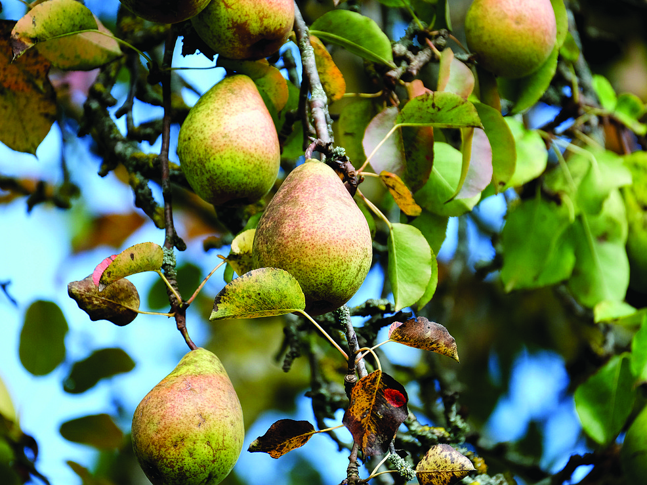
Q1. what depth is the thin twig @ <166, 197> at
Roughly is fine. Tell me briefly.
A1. 57 cm from the camera.

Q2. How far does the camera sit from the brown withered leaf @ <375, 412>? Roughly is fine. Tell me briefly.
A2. It's roughly 46 cm from the lens.

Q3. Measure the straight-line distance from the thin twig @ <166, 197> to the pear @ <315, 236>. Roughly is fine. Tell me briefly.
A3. Around 14 cm, point to point.

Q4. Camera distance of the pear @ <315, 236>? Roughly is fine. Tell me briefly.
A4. It's roughly 47 cm from the lens.

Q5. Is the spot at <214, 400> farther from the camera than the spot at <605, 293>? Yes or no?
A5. No.

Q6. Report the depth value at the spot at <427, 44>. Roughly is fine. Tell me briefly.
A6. It's 72 cm away.

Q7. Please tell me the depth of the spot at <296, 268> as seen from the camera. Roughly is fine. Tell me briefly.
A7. I'd estimate 47 cm.

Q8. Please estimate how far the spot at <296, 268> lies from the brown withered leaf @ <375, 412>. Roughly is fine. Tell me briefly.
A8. My estimate is 8 cm.

